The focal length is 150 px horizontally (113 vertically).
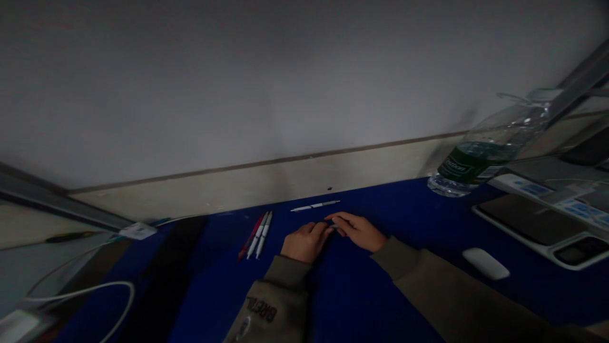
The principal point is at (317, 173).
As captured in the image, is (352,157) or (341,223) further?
(352,157)

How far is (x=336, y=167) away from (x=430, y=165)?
308mm

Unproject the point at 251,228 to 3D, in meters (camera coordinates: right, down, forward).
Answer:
(-0.170, 0.188, 0.401)

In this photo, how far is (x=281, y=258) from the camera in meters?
0.293

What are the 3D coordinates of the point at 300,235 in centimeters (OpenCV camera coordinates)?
(-3.3, 16.4, 31.0)

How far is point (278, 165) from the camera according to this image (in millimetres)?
371

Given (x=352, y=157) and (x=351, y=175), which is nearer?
(x=352, y=157)

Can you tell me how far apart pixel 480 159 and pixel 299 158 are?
0.397m

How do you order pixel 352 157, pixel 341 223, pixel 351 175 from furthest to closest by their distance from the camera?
pixel 351 175 → pixel 352 157 → pixel 341 223

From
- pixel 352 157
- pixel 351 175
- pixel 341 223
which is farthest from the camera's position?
pixel 351 175

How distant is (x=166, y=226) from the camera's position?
442 mm

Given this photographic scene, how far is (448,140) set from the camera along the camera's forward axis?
41.7 centimetres

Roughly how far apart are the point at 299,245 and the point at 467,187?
49.4 cm

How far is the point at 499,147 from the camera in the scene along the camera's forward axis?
1.180 ft

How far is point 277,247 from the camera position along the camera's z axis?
0.358 metres

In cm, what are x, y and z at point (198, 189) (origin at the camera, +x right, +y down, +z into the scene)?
(-29.8, 5.4, 38.9)

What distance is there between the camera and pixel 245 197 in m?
0.431

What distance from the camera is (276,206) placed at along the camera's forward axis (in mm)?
468

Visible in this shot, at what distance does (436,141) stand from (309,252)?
468 millimetres

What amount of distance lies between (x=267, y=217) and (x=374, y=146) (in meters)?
0.378

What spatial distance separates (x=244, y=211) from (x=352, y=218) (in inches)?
12.45

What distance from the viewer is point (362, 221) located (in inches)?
12.92

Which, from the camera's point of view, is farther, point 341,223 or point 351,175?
point 351,175
